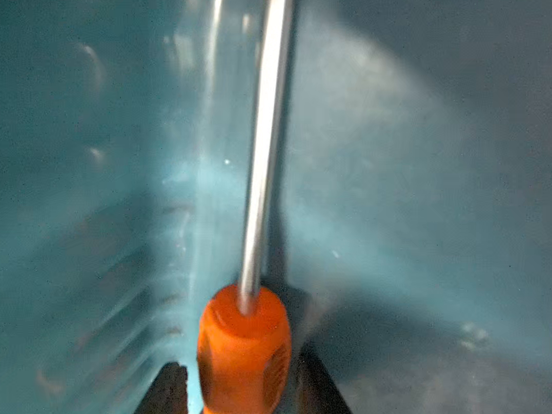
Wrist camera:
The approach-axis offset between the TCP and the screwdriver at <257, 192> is 0.6 cm.
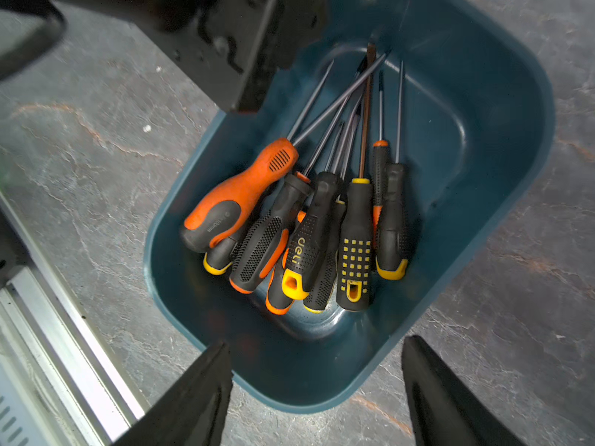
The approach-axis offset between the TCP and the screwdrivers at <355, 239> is 9.9 cm.
